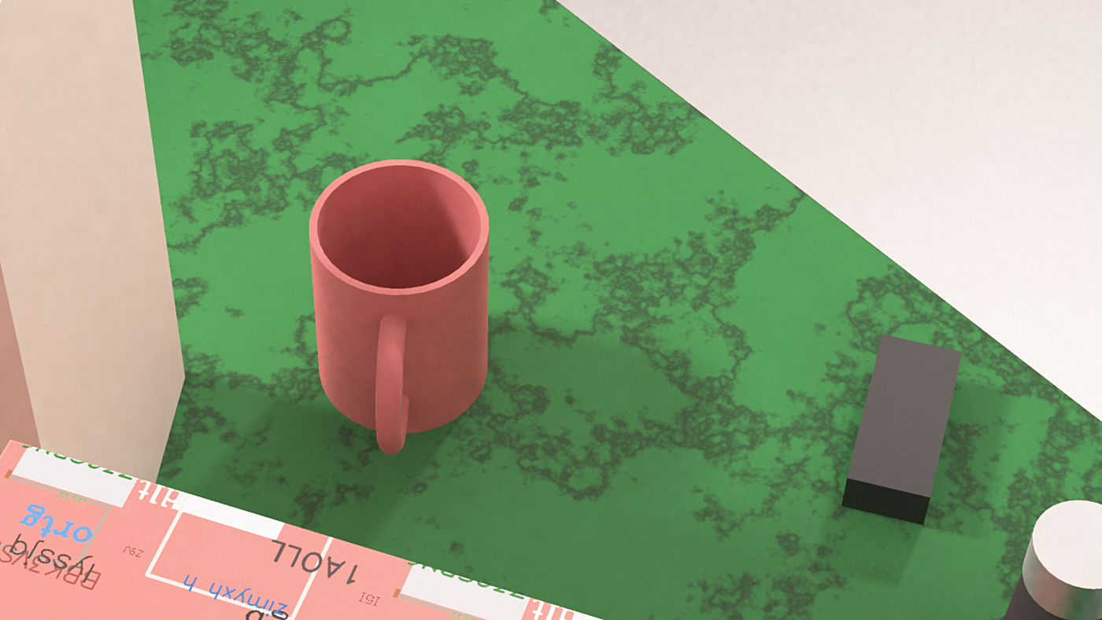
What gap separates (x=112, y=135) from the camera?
0.866m

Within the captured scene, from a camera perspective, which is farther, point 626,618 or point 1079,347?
point 1079,347

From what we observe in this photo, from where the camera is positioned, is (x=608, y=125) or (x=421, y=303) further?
(x=608, y=125)

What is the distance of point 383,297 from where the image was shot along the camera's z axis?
955mm

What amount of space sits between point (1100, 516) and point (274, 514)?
1.246 feet

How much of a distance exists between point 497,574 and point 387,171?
0.164m

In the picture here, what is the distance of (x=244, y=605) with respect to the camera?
0.616 metres

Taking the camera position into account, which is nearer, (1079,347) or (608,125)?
(608,125)

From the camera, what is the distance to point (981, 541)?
996 mm

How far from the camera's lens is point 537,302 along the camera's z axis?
3.498 feet

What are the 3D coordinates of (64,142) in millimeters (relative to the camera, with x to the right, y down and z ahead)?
(-154, -53, 805)

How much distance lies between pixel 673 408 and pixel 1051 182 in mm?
1405

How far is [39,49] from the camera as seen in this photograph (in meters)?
0.763

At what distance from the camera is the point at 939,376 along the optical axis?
1023mm

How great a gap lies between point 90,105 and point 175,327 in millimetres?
191

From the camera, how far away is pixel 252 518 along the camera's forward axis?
632mm

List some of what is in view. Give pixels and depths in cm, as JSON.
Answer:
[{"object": "mug", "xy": [401, 327], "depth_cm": 95.9}]

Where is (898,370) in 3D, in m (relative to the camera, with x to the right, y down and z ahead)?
(0.140, 0.025, 1.024)
